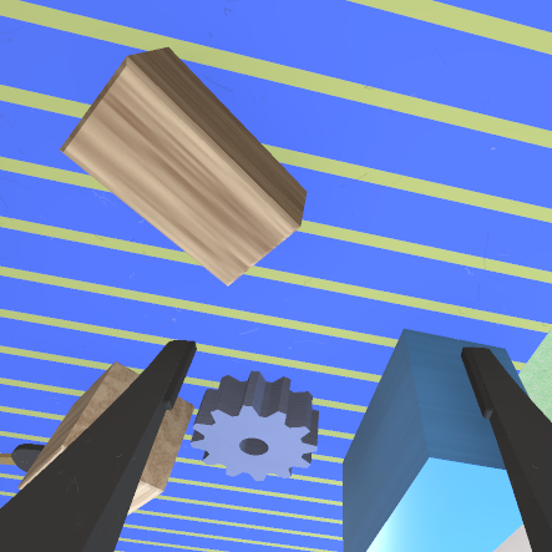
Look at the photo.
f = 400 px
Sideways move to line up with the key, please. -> 167 mm left
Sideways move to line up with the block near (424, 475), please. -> 29 mm right
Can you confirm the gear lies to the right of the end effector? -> No
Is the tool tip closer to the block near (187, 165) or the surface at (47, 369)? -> The block near (187, 165)
